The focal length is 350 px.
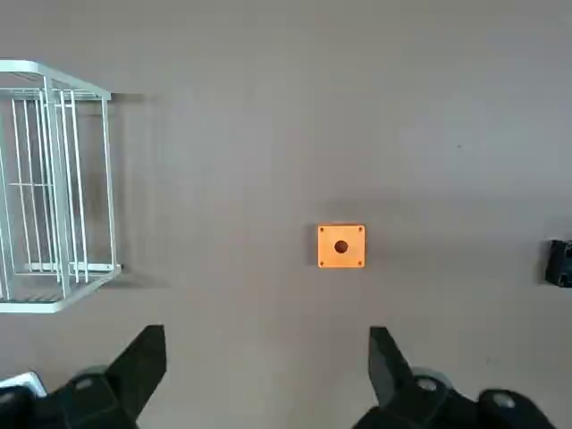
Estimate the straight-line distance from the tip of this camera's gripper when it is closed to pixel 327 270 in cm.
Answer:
47.3

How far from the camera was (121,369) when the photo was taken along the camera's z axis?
4.21 inches

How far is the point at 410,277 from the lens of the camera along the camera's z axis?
0.619 metres

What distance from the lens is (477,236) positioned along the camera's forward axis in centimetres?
60.6

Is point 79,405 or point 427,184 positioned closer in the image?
point 79,405

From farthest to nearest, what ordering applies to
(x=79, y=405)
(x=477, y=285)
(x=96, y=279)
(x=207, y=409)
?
1. (x=207, y=409)
2. (x=477, y=285)
3. (x=96, y=279)
4. (x=79, y=405)

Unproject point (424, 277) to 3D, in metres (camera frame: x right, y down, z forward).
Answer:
(0.244, 0.104, 0.619)

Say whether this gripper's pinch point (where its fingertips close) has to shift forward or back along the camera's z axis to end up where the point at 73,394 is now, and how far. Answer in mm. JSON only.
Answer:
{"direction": "back", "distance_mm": 64}

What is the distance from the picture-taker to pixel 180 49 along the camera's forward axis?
0.572 m

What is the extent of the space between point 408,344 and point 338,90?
1.546 ft

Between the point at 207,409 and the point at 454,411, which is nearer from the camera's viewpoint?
the point at 454,411

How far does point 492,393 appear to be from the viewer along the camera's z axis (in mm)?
92

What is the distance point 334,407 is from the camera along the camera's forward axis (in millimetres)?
659

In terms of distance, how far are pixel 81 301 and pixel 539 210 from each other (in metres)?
0.838

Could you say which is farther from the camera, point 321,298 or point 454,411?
point 321,298

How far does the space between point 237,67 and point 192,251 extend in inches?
12.82

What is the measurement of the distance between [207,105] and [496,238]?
551mm

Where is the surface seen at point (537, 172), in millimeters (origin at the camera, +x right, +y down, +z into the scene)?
(428, -80, 589)

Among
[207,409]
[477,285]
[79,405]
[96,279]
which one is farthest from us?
[207,409]

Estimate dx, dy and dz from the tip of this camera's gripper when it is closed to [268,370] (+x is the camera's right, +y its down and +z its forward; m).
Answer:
(-0.027, 0.234, 0.495)

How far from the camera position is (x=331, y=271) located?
0.621m

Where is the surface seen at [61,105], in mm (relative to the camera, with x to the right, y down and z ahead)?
(-362, -183, 550)

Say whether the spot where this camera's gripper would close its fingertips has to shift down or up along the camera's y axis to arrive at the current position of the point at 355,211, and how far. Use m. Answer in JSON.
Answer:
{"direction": "up", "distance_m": 0.065}

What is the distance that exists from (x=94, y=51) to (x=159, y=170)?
0.729 ft

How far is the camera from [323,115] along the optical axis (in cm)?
58.3

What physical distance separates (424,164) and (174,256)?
1.529 ft

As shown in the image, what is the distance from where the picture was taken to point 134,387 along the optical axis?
0.370 ft
